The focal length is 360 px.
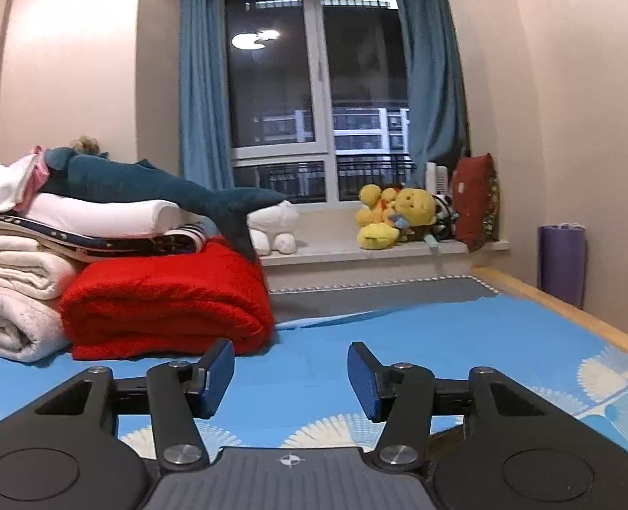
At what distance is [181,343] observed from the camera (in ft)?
2.61

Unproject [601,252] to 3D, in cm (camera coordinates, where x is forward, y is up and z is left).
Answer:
(99.8, 2.1, -102.0)

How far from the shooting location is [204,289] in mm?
729

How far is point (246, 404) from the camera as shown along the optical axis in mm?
623

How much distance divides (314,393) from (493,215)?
3.777 feet

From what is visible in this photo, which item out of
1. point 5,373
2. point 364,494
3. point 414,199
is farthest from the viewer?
point 414,199

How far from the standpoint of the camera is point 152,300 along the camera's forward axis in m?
0.72

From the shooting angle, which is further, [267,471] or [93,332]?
[93,332]

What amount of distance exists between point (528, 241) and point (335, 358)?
104.0 cm

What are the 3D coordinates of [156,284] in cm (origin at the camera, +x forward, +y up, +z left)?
(70.6, -6.0, 32.5)

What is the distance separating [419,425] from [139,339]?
0.84m

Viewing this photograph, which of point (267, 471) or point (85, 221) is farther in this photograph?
point (85, 221)

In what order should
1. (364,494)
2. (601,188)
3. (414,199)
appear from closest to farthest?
(364,494), (601,188), (414,199)

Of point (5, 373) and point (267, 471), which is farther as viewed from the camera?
point (5, 373)

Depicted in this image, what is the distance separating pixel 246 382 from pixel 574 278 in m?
1.15

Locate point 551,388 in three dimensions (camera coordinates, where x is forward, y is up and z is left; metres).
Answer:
(0.550, -0.245, -0.452)

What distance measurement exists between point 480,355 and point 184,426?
0.80 m

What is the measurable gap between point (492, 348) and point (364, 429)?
0.40m

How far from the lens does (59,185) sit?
0.76 meters

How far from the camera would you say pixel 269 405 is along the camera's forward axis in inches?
24.22

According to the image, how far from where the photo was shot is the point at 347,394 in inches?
25.08

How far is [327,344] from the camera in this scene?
2.762 ft

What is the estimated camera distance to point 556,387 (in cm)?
54.8
